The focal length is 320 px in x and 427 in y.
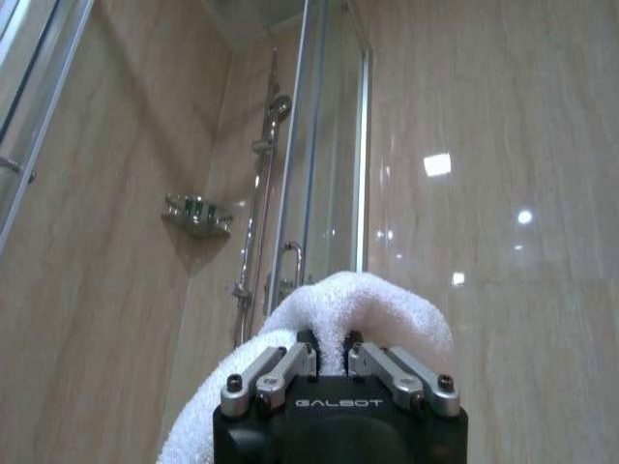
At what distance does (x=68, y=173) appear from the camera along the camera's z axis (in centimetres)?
106.0

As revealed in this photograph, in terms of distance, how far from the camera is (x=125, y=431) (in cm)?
118.4

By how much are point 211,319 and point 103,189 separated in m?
0.564

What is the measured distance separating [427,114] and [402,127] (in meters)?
0.090

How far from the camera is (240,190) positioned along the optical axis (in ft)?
4.860

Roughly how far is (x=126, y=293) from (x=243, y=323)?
1.520 ft

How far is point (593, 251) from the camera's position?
0.814 metres

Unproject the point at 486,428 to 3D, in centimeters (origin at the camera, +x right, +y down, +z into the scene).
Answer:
(45.8, 38.0, 82.4)

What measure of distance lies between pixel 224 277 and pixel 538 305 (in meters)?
1.143

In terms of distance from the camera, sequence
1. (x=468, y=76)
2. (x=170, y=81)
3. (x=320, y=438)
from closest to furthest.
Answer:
(x=320, y=438), (x=468, y=76), (x=170, y=81)

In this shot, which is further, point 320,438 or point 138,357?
point 138,357

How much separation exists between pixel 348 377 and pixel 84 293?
1.257 meters

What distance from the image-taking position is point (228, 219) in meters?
1.470

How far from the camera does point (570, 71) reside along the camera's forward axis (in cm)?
95.9

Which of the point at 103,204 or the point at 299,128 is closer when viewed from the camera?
the point at 299,128

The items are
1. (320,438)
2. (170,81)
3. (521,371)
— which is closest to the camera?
(320,438)

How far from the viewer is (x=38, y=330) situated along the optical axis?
972 millimetres

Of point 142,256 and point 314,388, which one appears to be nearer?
point 314,388

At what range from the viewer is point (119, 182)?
3.972 ft

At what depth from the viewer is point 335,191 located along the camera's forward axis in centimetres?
99.6

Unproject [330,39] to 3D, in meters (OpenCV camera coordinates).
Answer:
(0.059, -0.512, 1.076)

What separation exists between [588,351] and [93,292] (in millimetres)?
1512

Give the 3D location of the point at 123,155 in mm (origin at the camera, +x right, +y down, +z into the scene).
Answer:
(-747, -243, 1225)
